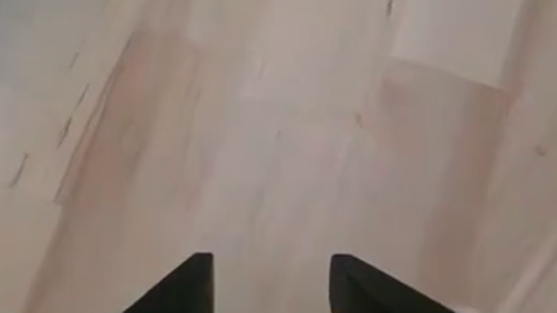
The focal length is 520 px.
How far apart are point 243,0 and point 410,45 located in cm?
6.4

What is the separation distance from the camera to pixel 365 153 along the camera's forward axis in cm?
18.9

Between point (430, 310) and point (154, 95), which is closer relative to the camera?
point (430, 310)

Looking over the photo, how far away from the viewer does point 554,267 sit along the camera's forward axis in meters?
0.184

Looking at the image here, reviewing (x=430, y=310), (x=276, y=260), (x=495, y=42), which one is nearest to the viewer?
(x=430, y=310)

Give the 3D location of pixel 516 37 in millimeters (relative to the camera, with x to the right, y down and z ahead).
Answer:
(87, -43, 203)

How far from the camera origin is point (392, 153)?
19.0 cm

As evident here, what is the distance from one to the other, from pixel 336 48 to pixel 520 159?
0.076 meters

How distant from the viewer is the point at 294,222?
0.182 m

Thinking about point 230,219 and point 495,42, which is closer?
point 230,219

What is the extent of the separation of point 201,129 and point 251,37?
3.9 cm

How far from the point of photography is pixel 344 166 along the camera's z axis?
0.187 metres

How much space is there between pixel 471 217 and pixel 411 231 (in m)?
0.021

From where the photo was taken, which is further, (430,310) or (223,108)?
(223,108)

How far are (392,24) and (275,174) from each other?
0.235 feet

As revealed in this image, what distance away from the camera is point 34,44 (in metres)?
0.190

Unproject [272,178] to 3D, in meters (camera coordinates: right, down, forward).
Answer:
(-0.003, 0.008, 0.185)

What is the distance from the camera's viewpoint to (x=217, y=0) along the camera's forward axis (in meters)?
0.199

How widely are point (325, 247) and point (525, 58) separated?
0.334 feet

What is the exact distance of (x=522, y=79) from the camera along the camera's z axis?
0.199 metres

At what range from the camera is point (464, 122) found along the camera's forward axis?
194 mm

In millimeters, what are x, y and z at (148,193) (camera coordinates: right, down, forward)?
(-46, 13, 180)

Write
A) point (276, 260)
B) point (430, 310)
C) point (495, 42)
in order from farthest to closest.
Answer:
point (495, 42)
point (276, 260)
point (430, 310)
